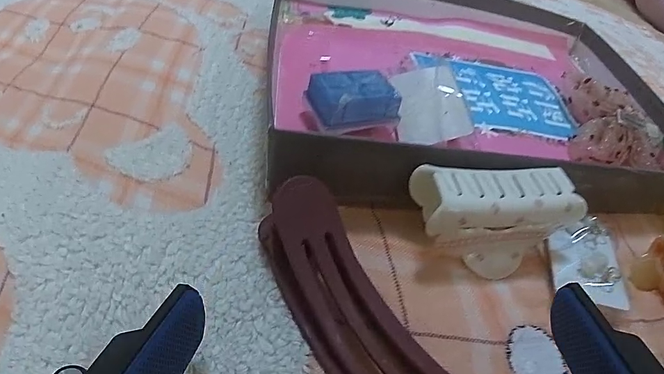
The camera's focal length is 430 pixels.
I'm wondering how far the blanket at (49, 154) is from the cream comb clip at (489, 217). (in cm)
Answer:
20 centimeters.
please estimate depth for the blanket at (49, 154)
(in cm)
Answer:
16 centimeters.
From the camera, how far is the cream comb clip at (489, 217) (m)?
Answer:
0.16 meters.
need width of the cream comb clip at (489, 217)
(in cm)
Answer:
5 centimeters.
